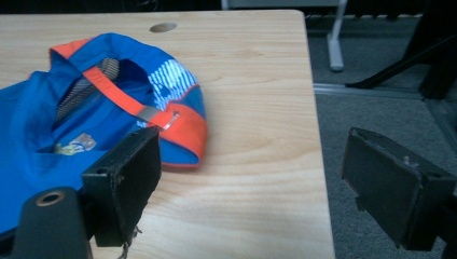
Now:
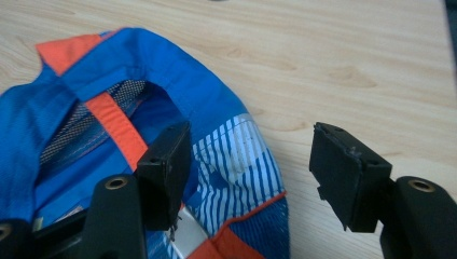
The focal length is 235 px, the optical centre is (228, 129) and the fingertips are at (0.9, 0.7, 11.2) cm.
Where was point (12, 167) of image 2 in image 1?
[40, 113]
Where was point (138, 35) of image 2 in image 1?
[111, 36]
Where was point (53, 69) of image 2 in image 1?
[63, 56]
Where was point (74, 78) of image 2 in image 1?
[76, 59]
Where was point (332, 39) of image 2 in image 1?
[237, 39]
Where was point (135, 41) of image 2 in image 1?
[109, 39]
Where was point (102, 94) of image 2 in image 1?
[93, 67]
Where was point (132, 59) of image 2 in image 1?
[109, 48]
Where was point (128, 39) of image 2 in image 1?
[105, 38]
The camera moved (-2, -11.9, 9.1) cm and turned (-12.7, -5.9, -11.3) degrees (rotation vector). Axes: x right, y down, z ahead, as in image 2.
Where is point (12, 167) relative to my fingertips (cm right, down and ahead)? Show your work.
In image 1: (40, 113)
Lens distortion: small
Corrected for the turn = (40, 113) rotated by (12.7, 5.9, 11.3) degrees = (79, 28)
Parallax in y = 28 - 167 = -139 px
Pixels from centre = 28 - 129 = -101 px
Depth = (focal length × move down - pixels from centre × move ahead) / parallax = (235 × (-11.9) - (-101) × 9.1) / (-139) = (-2796.5 - (-919.1)) / (-139) = -1877.4 / (-139) = 13.5 cm
Right of the camera = (x - centre x) × depth / focal length = (12 - 228) × 13.5 / 235 = -12.4 cm
Down from the camera = (y - centre y) × depth / focal length = (167 - 129) × 13.5 / 235 = 2.2 cm
From the fingertips = (right, down, depth) - fingertips = (-12.4, 2.2, 13.5) - (0.9, 0.7, 11.2) = (-13.3, 1.5, 2.3) cm
If I closed now, would that point be between the fingertips? no
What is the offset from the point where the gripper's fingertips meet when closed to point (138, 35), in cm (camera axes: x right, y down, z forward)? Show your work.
In image 1: (111, 36)
Lens distortion: small
Corrected for the turn = (111, 36) rotated by (12.7, 5.9, 11.3) degrees = (154, -47)
Parallax in y = -47 - 35 = -82 px
Pixels from centre = -47 - 129 = -176 px
Depth = (focal length × move down - pixels from centre × move ahead) / parallax = (235 × (-11.9) - (-176) × 9.1) / (-82) = (-2796.5 - (-1601.6)) / (-82) = -1194.9 / (-82) = 14.6 cm
Right of the camera = (x - centre x) × depth / focal length = (138 - 228) × 14.6 / 235 = -5.6 cm
Down from the camera = (y - centre y) × depth / focal length = (35 - 129) × 14.6 / 235 = -5.8 cm
From the fingertips = (right, down, depth) - fingertips = (-5.6, -5.8, 14.6) - (0.9, 0.7, 11.2) = (-6.5, -6.5, 3.4) cm
If I closed now, would that point be between the fingertips? no
